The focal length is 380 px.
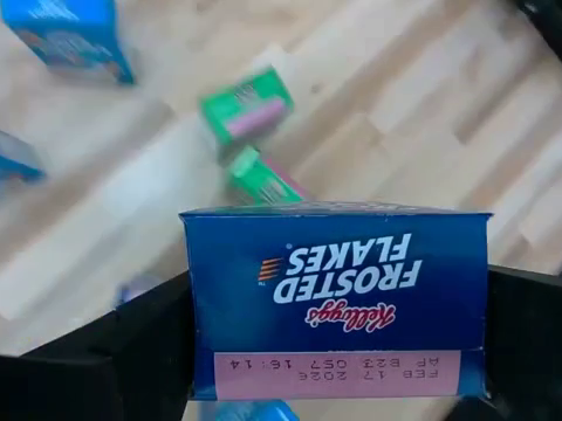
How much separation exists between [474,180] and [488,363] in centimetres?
48.8

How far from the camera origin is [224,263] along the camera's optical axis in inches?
3.36

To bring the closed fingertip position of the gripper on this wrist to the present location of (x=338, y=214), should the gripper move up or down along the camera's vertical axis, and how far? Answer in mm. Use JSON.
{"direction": "up", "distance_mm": 19}

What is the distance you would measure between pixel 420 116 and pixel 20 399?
0.527 metres

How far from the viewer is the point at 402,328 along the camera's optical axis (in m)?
0.084

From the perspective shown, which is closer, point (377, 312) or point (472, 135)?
point (377, 312)

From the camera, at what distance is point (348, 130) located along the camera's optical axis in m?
0.477

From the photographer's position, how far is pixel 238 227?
0.085 metres

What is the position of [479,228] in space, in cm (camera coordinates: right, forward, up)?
(4.5, 8.3, -0.4)

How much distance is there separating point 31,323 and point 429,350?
42.8 cm

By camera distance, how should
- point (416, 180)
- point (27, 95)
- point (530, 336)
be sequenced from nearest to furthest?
point (530, 336) < point (27, 95) < point (416, 180)

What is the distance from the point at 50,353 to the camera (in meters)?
0.059

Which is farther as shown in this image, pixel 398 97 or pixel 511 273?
pixel 398 97

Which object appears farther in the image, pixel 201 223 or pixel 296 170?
pixel 296 170

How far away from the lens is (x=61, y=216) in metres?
0.401

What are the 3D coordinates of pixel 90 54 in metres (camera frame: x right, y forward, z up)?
(-0.168, 0.339, 0.138)

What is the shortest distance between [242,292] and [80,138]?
395 millimetres

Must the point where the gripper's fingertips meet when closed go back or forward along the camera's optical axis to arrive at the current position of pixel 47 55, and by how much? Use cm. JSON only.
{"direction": "forward", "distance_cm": 22.8}

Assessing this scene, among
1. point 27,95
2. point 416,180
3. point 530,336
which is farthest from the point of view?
point 416,180

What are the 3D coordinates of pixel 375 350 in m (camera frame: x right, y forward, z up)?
(0.022, 0.085, -0.032)

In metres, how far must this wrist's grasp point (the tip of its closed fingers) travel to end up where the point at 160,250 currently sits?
0.345

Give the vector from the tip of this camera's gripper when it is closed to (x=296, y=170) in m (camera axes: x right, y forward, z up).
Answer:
(0.006, 0.351, 0.069)

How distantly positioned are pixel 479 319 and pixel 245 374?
55mm

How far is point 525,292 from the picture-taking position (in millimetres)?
73

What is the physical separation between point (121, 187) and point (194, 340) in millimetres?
366

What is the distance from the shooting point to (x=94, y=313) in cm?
40.3

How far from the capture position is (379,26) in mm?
493
